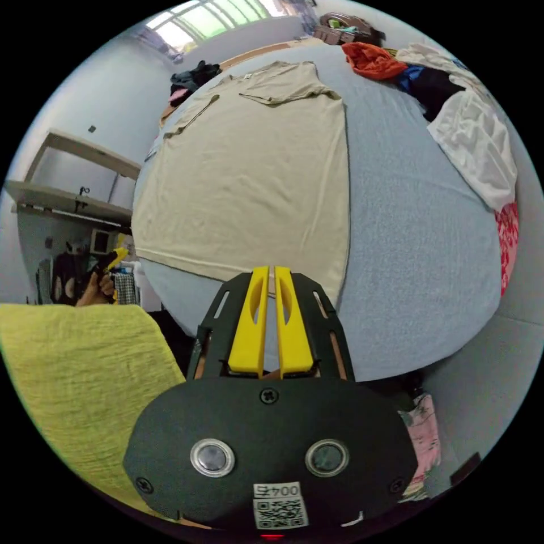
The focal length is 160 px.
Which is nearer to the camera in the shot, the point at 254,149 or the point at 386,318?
the point at 386,318

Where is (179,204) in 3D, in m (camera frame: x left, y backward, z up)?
(0.262, -0.367, 0.198)

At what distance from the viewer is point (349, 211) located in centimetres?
22.9

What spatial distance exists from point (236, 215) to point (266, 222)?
70 millimetres

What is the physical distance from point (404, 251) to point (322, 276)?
0.14 meters

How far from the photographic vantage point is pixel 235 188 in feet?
1.00

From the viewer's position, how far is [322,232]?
242mm

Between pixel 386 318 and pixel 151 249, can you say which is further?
pixel 151 249

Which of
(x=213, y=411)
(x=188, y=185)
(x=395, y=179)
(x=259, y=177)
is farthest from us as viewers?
(x=188, y=185)

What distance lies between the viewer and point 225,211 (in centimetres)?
31.0

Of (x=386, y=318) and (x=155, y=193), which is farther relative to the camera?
(x=155, y=193)

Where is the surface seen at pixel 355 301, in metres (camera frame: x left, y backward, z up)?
(-0.127, -0.222, -0.039)

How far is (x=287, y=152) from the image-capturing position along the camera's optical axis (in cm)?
27.0

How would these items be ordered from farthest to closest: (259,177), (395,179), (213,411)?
(259,177) > (395,179) > (213,411)

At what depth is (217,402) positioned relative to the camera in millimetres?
42

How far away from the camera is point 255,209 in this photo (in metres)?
0.29

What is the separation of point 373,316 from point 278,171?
0.31m

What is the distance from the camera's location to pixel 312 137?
0.825 feet

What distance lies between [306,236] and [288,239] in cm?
3.1

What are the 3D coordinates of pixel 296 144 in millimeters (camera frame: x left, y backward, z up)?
(-48, -264, 278)

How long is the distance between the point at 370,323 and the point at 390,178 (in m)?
0.26

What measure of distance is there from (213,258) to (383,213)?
329 millimetres

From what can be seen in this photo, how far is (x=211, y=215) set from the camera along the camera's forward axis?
32.2 cm
